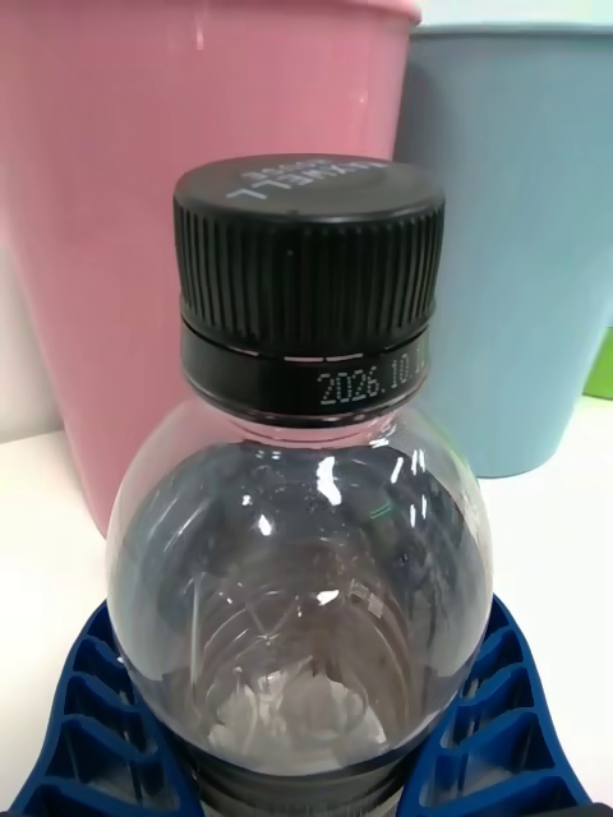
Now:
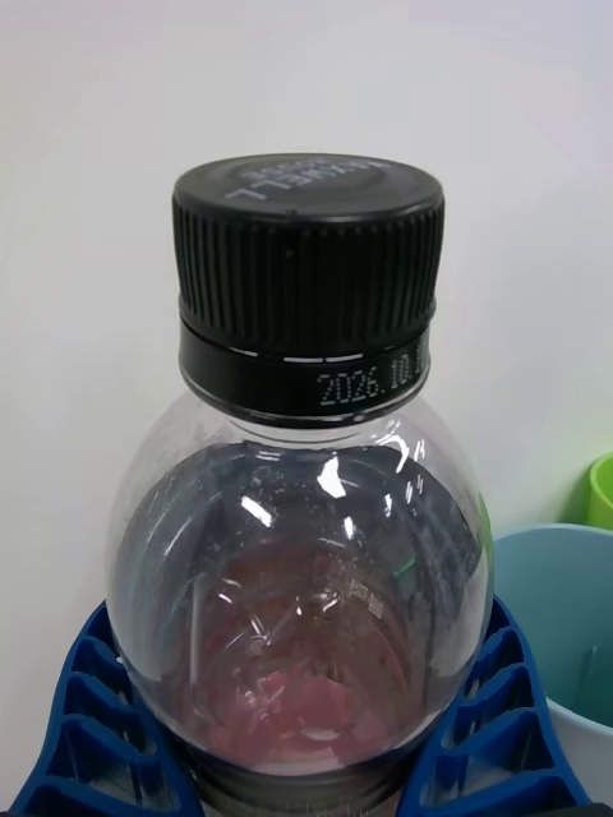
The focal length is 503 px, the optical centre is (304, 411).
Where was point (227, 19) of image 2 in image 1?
out of view
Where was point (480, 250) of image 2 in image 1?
out of view
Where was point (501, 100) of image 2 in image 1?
out of view
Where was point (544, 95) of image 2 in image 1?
out of view
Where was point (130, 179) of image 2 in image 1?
out of view
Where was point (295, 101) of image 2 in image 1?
out of view
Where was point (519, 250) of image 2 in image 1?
out of view
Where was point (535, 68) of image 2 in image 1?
out of view
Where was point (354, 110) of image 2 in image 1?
out of view
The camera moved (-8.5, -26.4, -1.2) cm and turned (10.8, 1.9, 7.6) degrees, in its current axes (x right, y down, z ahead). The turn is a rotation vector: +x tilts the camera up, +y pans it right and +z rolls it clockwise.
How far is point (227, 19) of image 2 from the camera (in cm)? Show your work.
Match in image 1: out of view, so can't triangulate
Depth by eye ≈ 20.2 cm
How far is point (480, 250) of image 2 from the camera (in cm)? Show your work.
Match in image 1: out of view, so can't triangulate
Depth by eye ≈ 28.8 cm
